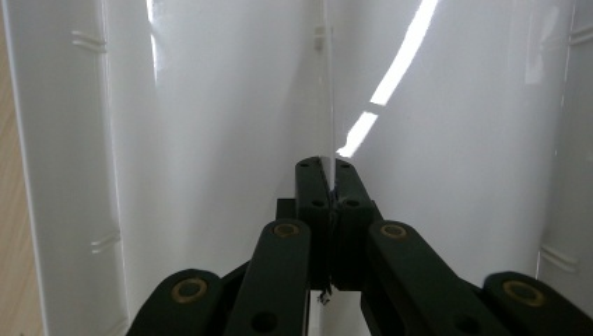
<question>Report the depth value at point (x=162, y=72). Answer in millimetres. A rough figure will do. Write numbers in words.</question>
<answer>One hundred sixty-nine millimetres.</answer>
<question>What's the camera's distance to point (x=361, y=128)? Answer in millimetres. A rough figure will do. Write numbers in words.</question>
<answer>One hundred sixty-one millimetres.</answer>
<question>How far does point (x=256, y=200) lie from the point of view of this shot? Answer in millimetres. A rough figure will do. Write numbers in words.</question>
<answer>One hundred seventy-three millimetres.</answer>
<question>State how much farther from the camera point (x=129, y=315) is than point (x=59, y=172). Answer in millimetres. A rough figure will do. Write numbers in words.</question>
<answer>Forty-eight millimetres.</answer>
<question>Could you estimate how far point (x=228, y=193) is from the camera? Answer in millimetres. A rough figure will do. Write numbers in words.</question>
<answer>One hundred seventy-four millimetres.</answer>
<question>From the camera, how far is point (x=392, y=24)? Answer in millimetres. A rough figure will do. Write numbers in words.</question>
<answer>One hundred forty-eight millimetres.</answer>
